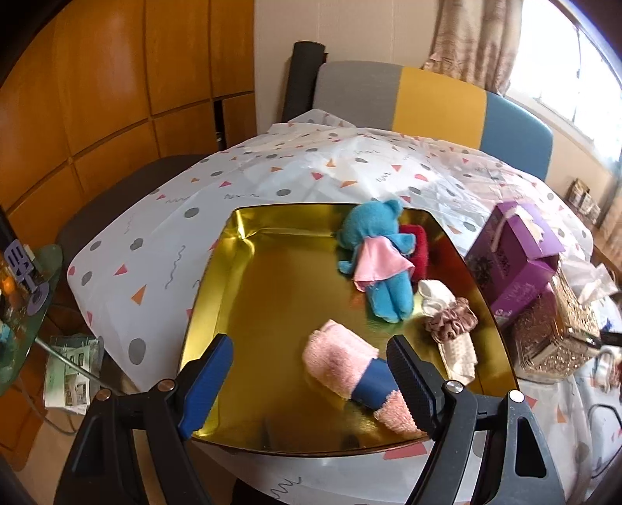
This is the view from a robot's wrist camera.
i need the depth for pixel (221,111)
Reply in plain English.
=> 0.994 m from the camera.
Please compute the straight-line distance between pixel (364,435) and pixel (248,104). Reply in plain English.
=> It's about 1.578 m.
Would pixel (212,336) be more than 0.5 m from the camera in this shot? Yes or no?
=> no
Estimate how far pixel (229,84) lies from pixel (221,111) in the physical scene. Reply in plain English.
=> That's roughly 0.184 m.
